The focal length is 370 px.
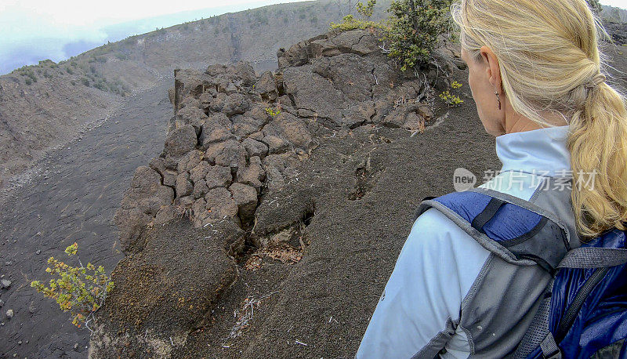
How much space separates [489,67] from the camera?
114cm

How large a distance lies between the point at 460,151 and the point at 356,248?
2.19 m

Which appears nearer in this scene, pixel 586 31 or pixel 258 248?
pixel 586 31

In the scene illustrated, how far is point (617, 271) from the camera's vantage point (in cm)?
84

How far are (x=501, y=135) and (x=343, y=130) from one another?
419cm

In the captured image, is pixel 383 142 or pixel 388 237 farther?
pixel 383 142

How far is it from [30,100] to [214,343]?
583 inches

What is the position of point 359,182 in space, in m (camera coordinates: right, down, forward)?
(0.54, 0.03, 4.38)

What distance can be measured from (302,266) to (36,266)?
6.04 meters

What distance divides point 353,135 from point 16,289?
240 inches

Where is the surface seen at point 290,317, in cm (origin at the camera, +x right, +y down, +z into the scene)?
(-17, 105, 279)

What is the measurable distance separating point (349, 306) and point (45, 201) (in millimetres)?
8932

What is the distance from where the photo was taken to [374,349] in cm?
109

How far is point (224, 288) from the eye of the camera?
331 centimetres

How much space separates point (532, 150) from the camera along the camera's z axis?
1021 mm

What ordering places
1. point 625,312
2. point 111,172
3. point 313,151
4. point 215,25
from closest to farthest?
point 625,312 → point 313,151 → point 111,172 → point 215,25

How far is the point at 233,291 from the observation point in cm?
336

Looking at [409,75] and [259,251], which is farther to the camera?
[409,75]

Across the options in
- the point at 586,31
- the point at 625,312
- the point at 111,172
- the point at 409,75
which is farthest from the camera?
the point at 111,172

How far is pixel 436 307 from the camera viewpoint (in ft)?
3.09

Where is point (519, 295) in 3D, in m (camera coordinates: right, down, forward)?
(0.49, 0.28, 0.88)

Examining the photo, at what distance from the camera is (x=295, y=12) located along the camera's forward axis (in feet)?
92.4

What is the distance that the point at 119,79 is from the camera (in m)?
18.6
